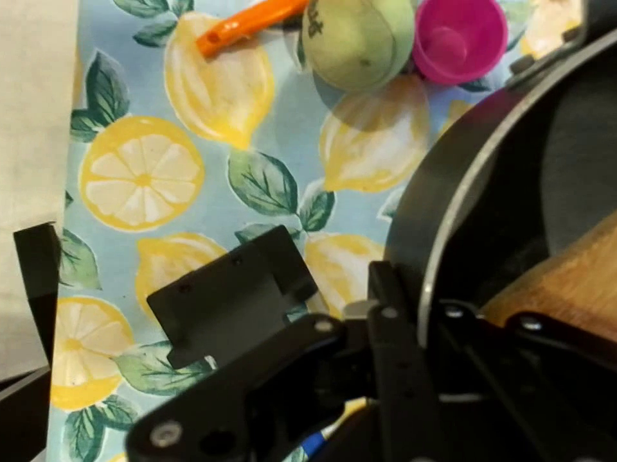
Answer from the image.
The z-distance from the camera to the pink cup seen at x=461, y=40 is 31.8 cm.
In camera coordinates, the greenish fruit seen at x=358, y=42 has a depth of 25.8 cm.
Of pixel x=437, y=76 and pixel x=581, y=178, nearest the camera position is pixel x=581, y=178.
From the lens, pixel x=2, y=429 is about 61.0 cm away.
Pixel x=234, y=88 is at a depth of 31.4 cm.
